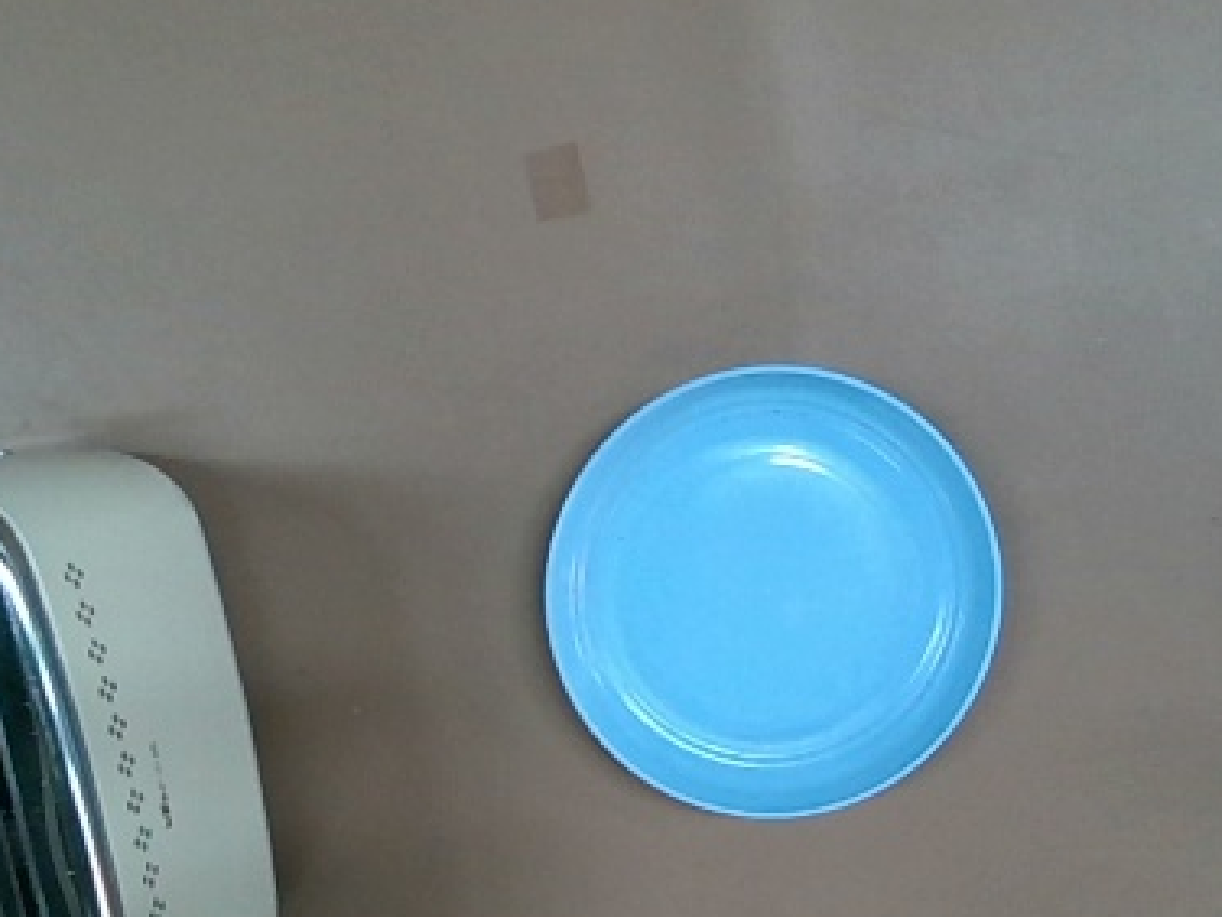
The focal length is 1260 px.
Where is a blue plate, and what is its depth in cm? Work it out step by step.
Position in the image: (775, 564)
Endpoints: (547, 593), (999, 593)
Span in pixels = 999 − 547 = 452 px
Actual span ≈ 19.7 cm
Distance from the camera = focal length × actual span ÷ span in pixels = 1260 × 19.7 ÷ 452 = 54.9 cm
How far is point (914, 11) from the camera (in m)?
0.536
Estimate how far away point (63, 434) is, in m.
0.553
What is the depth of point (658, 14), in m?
0.534
